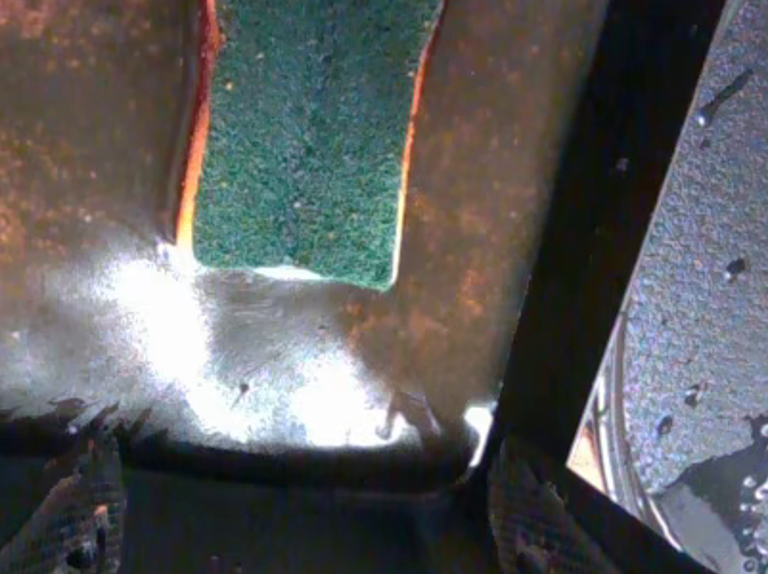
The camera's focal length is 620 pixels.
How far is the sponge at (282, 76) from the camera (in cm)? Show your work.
Actual span ~ 4.4 cm
Edge pixels: (203, 66), (417, 95)
Span in pixels = sqrt((417 - 203)**2 + (95 - 66)**2) = 216 px
Distance from the camera = focal length * actual span / span in pixels = 620 * 4.4 / 216 = 12.6 cm
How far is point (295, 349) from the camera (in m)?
0.174
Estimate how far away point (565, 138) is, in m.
0.162
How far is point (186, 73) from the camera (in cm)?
14.9
